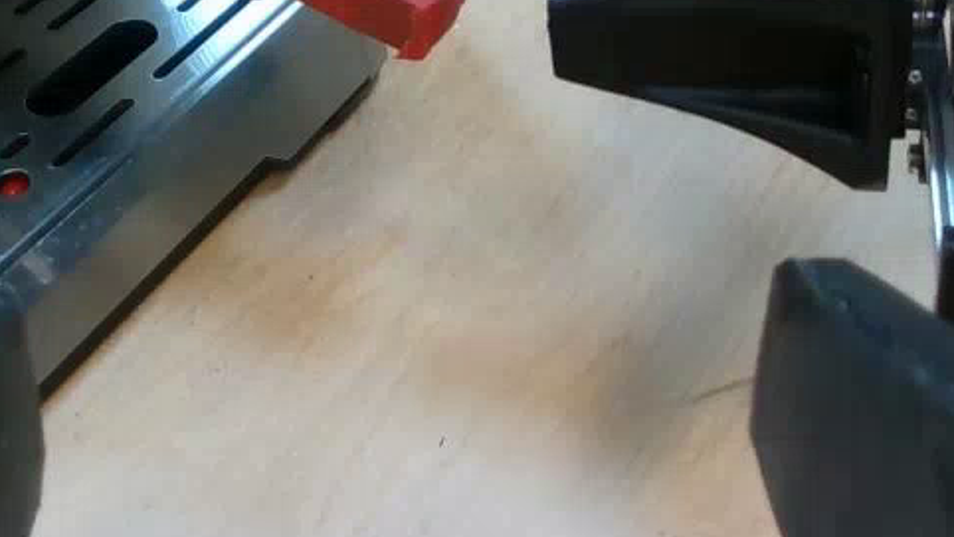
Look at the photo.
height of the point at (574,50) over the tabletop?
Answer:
Around 6.2 inches
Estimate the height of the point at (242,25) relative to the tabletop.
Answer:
Around 2.3 inches
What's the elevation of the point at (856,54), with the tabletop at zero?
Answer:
Around 7.0 inches
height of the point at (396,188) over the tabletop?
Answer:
Around 0.0 inches
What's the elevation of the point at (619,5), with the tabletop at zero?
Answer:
Around 6.8 inches
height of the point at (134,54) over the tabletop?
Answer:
Around 1.9 inches
